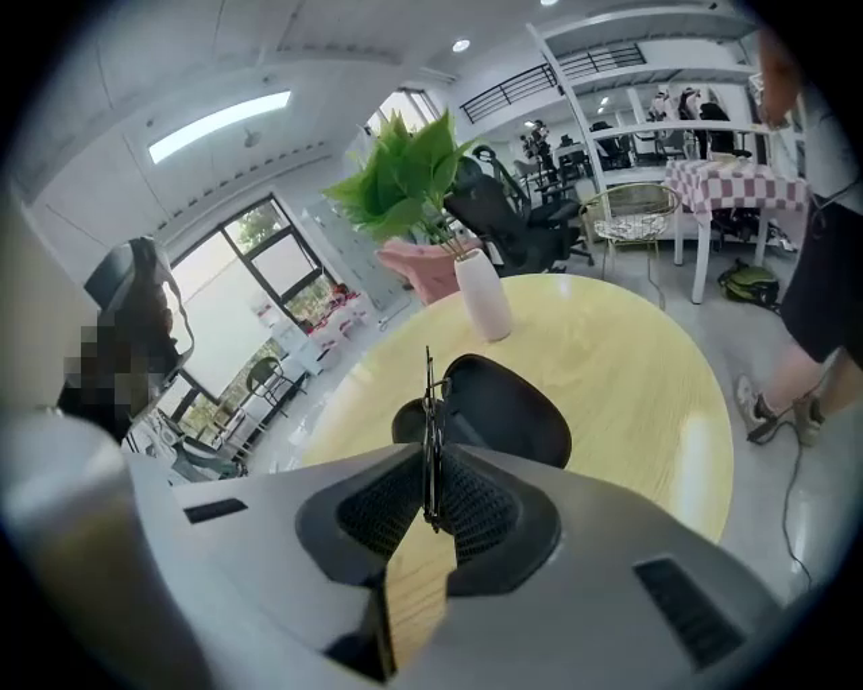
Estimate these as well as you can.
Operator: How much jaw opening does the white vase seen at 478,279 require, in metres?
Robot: 0.053m wide.
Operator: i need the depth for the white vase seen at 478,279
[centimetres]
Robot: 24.4cm or so.
